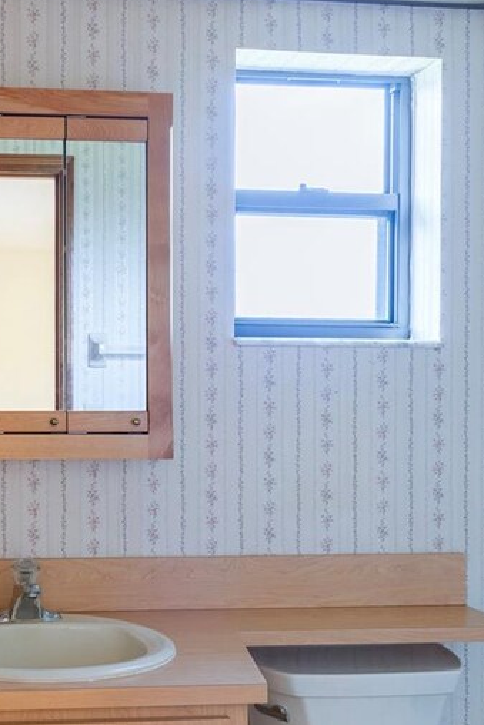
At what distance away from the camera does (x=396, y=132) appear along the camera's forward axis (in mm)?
2957

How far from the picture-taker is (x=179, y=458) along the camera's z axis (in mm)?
2702

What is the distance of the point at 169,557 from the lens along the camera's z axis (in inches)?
106

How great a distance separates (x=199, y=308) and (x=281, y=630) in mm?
729

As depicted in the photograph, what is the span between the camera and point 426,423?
280cm

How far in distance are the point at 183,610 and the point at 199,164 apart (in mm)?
981

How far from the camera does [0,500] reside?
2.64m

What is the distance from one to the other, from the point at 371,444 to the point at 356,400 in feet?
0.35

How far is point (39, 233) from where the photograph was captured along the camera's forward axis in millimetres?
2572

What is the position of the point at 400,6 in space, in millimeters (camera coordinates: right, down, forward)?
(360, -809, 2812)

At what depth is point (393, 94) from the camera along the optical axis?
117 inches

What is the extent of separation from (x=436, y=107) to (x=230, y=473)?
0.96 metres

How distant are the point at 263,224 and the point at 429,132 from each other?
1.45ft

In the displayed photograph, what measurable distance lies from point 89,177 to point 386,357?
2.55ft

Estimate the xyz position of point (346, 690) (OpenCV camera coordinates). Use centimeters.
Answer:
(21, 65, 241)

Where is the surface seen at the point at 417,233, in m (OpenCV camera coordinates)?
(0.42, -0.31, 2.93)

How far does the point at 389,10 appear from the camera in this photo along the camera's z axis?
2812 millimetres

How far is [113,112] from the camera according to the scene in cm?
258
